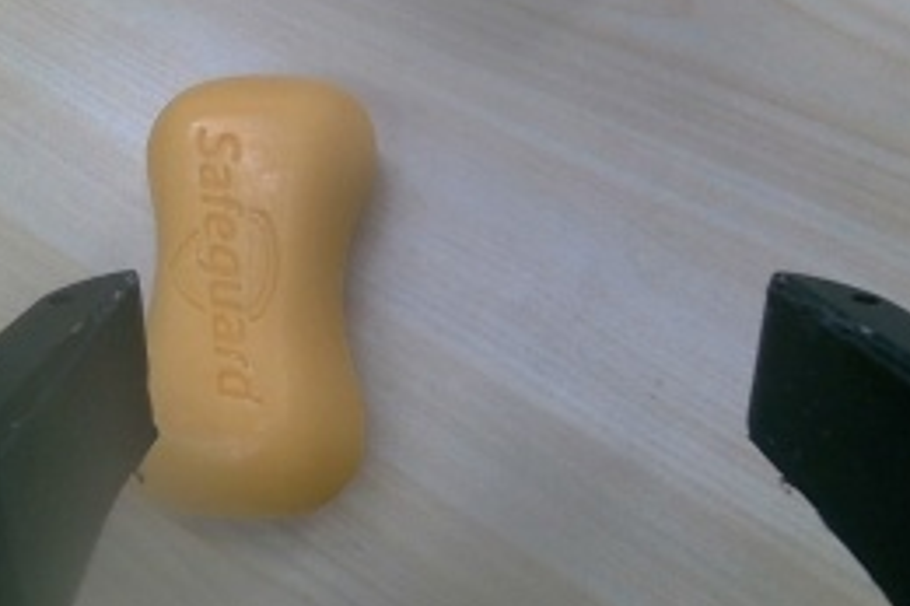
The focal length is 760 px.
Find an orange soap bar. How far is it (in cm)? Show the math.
Position in the image: (257, 141)
Edges: (253, 514), (262, 79)
Size in pixels = sqrt((262 - 253)^2 + (514 - 79)^2) = 435 px
True size ≈ 8.8 cm
Depth = focal length * true size / size in pixels = 760 * 8.8 / 435 = 15.4 cm
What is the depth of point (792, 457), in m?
0.090
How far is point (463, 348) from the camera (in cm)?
17.1
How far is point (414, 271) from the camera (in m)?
0.177
